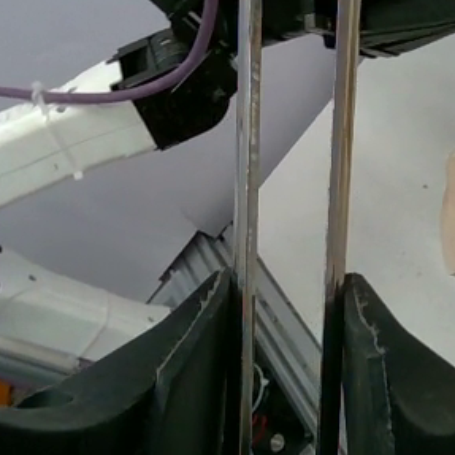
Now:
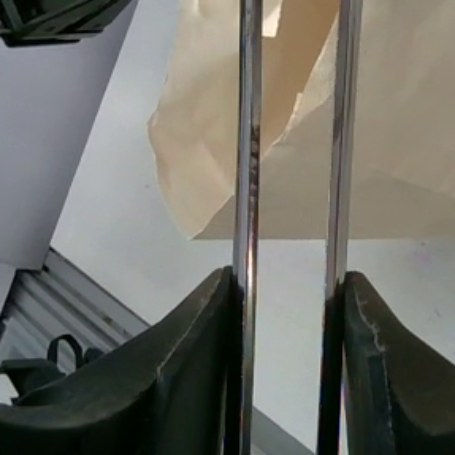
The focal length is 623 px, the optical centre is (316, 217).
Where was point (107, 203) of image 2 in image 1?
[298, 200]
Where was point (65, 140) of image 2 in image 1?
[279, 132]
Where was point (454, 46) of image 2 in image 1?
out of view
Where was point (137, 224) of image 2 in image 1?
[321, 227]
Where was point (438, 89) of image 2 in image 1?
out of view
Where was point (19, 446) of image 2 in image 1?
on the gripper
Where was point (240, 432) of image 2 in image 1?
on the gripper
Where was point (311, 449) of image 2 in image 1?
out of view
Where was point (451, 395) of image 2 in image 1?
on the gripper
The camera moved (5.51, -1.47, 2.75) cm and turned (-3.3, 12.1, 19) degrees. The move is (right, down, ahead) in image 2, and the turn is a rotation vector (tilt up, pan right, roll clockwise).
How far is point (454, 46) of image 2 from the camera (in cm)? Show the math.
Match in image 1: out of view, so can't triangulate
Estimated depth ≈ 25.8 cm
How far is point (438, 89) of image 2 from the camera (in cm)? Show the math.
Match in image 1: out of view, so can't triangulate
Estimated depth ≈ 26.2 cm
